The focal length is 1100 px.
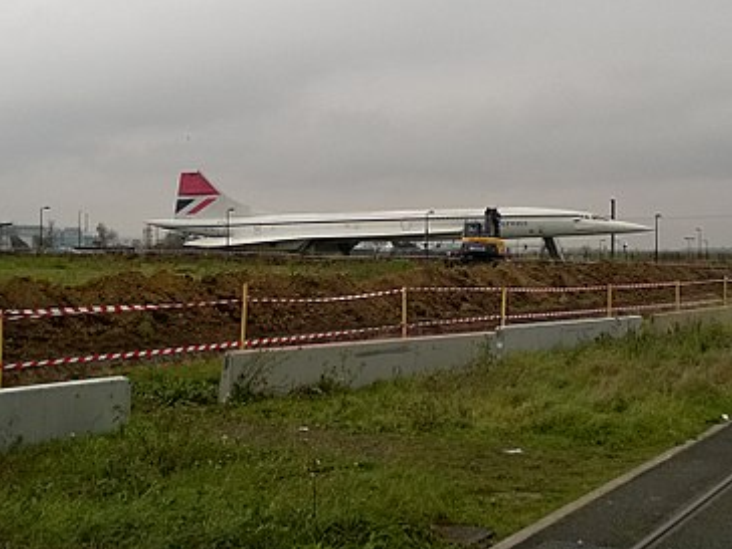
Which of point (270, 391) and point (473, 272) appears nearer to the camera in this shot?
point (270, 391)

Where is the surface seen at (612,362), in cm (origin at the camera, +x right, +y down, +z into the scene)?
(404, 145, 1776)

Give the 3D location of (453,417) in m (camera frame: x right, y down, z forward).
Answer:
(1.06, 1.70, 13.15)

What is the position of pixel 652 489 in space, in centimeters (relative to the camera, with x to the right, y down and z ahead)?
(250, 188, 949)

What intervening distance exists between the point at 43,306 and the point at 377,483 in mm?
13420

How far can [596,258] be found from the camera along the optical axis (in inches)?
2976

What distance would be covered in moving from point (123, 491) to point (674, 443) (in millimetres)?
6450

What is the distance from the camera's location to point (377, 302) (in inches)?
1036

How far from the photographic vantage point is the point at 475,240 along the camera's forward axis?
55.1 m

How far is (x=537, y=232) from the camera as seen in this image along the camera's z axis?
231 ft

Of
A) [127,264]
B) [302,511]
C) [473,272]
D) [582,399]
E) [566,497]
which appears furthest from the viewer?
[127,264]

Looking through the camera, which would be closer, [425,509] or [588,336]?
[425,509]

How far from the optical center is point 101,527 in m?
6.91

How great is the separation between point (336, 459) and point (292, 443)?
97cm

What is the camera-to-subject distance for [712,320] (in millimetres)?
24753

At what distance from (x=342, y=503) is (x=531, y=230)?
2506 inches

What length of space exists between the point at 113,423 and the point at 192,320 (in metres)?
10.9

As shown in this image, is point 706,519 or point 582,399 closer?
point 706,519

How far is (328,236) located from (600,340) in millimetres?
57423

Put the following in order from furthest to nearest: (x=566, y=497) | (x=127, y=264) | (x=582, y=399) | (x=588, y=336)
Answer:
(x=127, y=264) → (x=588, y=336) → (x=582, y=399) → (x=566, y=497)

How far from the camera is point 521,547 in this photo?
7580 millimetres

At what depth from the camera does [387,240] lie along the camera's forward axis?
75697 millimetres

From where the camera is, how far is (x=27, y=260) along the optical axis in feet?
159
